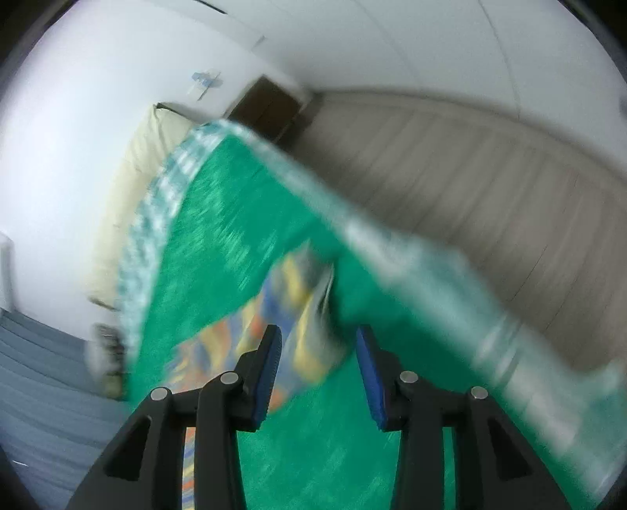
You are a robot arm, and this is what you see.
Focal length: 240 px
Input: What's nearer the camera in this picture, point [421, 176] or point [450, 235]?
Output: point [450, 235]
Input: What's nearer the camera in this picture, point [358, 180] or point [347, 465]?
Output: point [347, 465]
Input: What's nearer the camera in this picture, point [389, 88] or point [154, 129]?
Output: point [389, 88]
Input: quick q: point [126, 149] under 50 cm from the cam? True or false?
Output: false
